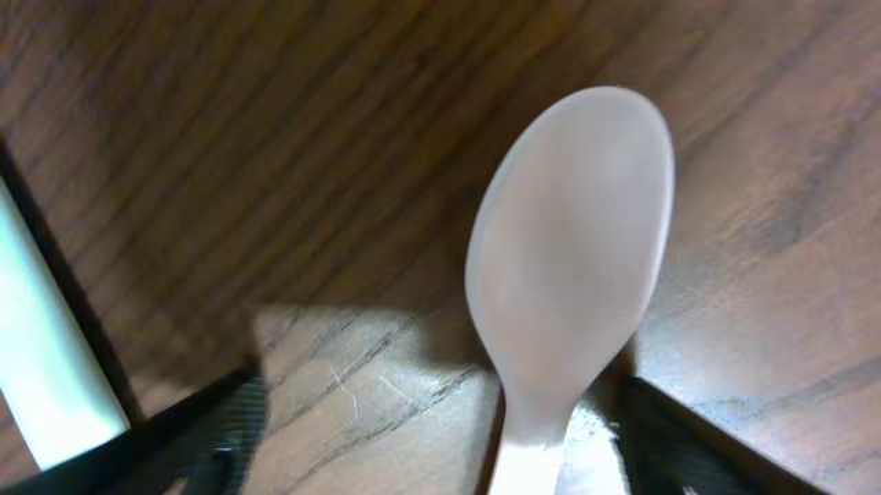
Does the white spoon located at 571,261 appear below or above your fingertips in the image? The white spoon located at 571,261 appears above the fingertips in the image.
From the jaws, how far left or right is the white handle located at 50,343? Probably 7.7 centimeters left.
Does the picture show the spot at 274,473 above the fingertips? No.
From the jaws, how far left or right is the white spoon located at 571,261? Probably 2.4 centimeters right.
